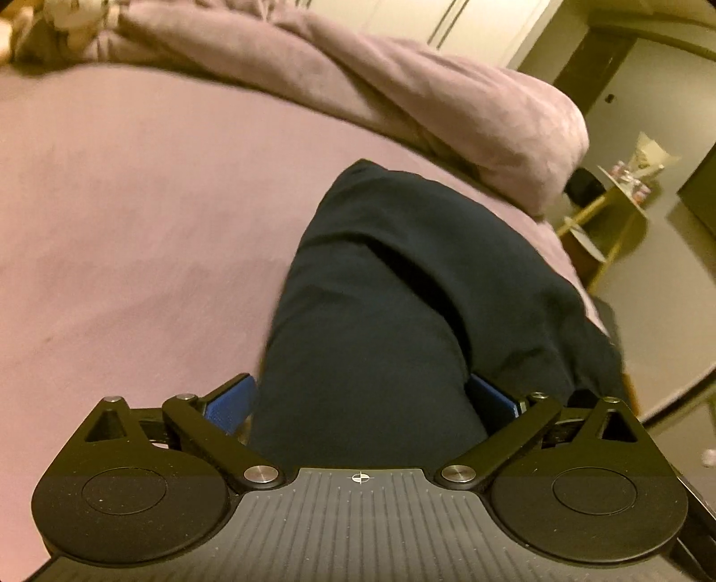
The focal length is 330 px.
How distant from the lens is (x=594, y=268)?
5.635ft

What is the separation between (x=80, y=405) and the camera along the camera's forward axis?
119 millimetres

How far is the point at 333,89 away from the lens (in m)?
0.460

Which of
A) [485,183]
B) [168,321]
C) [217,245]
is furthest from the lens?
[485,183]

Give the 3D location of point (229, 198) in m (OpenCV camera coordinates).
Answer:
(-0.112, -0.085, 0.266)

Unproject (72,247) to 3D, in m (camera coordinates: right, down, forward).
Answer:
(-0.201, -0.035, 0.169)

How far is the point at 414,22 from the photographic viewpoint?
1.386m

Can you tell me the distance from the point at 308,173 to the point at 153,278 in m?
0.213

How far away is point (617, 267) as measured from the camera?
1.597m

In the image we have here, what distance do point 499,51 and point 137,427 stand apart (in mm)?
2179

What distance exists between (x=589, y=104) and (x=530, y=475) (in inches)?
133.42

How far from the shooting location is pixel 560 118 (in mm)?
471

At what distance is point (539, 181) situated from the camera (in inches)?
19.52

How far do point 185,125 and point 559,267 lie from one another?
22.95 inches

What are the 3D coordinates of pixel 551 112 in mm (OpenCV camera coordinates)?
(349, -335, 466)

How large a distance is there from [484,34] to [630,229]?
145.7cm

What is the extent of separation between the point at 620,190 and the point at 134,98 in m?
2.060

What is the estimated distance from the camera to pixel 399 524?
0.158ft

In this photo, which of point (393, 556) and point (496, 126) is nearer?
point (393, 556)

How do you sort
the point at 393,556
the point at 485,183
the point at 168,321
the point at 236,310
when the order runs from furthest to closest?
the point at 485,183 > the point at 236,310 > the point at 168,321 > the point at 393,556

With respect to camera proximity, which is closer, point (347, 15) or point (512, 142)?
point (512, 142)

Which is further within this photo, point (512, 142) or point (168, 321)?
point (512, 142)

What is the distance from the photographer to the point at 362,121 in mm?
495
